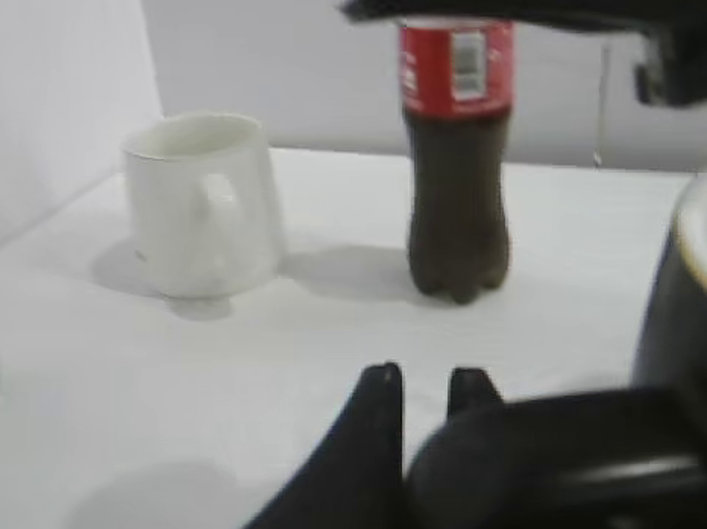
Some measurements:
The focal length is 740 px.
How wide is the white mug at (211, 200) where the fingers would close on it? A rough figure will do. Tell me briefly. -> Looks like 8 centimeters.
I want to know how far the white mug at (211, 200) is from the camera. A rough figure will do. Tell me briefly. -> Looks like 41 centimeters.
What's the z-distance of the cola bottle at (455, 161) from the camera? A rough figure will do. Tell me briefly. -> Roughly 40 centimeters from the viewpoint.
